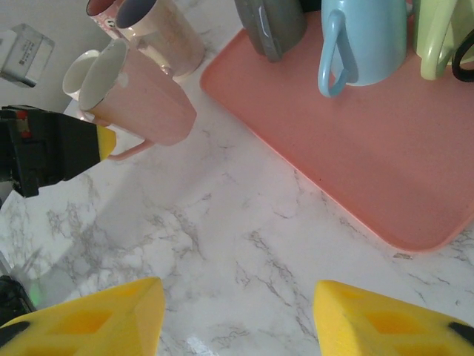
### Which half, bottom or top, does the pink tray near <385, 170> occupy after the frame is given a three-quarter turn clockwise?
top

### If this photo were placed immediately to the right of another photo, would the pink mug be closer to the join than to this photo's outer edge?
yes

